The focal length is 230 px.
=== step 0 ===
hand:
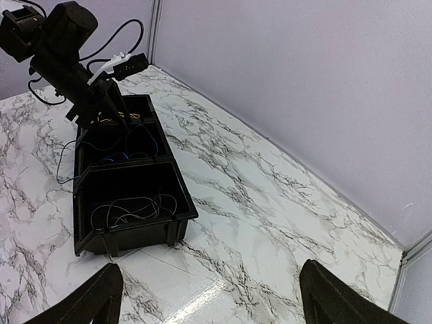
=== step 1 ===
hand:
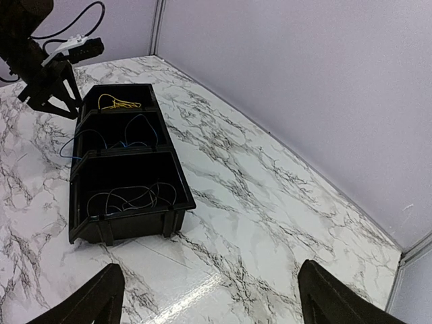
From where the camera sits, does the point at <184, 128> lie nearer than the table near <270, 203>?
No
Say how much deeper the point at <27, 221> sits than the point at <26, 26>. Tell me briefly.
Estimated 8.6cm.
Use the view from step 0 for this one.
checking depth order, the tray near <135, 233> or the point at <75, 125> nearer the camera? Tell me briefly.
The tray near <135, 233> sits closer.
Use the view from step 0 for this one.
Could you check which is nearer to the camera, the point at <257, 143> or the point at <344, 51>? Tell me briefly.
The point at <344, 51> sits closer.
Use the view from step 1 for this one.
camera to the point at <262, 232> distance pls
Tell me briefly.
The camera is 39.1cm from the point at <262, 232>.
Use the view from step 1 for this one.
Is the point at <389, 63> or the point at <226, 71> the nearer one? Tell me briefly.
The point at <389, 63> is closer.
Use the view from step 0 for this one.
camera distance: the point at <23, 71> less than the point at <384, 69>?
No
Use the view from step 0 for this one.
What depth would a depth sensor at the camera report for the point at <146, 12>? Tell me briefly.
Its depth is about 82.2cm.
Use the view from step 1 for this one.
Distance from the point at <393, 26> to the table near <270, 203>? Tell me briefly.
Somewhere around 46.7cm.
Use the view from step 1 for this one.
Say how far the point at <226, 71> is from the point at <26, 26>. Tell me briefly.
roughly 59.2cm
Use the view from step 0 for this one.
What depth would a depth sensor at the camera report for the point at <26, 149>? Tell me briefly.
Depth: 42.1cm.
